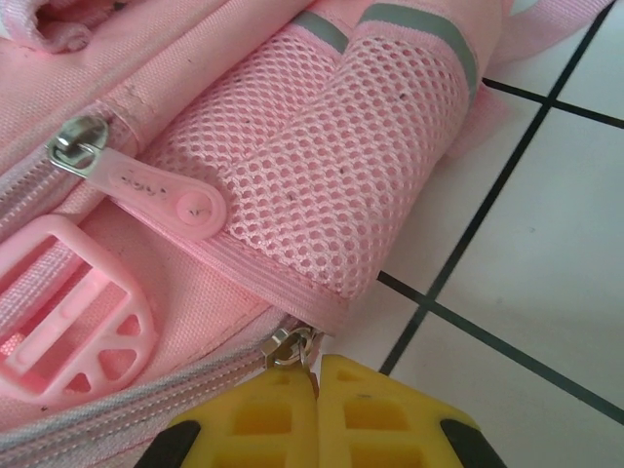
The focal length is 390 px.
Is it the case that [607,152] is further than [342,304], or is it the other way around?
[607,152]

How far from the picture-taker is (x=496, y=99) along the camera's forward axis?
0.164 metres

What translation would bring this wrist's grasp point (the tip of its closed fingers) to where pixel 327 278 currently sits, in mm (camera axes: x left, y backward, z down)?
(-2, -6, -24)

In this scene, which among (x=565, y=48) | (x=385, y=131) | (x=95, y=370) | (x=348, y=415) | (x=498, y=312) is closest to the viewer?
(x=348, y=415)

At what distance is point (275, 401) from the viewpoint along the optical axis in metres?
0.071

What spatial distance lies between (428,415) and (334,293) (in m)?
0.041

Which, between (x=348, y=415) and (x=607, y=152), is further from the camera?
(x=607, y=152)

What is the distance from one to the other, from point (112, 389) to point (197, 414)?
0.123 ft

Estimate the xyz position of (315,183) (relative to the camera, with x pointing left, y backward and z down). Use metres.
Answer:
(-0.001, -0.108, -0.015)

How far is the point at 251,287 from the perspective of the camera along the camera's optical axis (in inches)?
3.89

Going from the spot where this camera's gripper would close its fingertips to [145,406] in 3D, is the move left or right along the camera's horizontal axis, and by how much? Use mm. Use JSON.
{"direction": "left", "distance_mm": 41}

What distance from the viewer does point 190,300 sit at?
0.103m

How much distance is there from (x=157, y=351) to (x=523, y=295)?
0.388ft

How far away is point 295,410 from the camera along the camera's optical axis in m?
0.068

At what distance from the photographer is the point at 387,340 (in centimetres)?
13.8

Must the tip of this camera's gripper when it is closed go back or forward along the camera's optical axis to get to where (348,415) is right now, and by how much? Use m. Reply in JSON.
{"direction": "back", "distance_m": 0.026}

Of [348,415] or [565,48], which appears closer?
[348,415]

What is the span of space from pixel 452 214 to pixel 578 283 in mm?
48

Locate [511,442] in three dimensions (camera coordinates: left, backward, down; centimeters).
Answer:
(-6.2, -11.7, 6.3)

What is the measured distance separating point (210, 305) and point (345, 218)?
0.043m

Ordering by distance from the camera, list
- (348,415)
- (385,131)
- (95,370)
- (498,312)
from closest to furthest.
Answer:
(348,415) < (95,370) < (385,131) < (498,312)

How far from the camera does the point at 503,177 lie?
0.151 m

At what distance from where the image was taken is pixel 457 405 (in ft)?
0.409

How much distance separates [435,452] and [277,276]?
0.056 metres

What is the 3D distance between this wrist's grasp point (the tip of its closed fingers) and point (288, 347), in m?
0.011

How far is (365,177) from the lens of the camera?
0.360 ft

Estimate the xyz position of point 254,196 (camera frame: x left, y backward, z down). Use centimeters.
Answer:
(1.6, -10.9, -1.2)
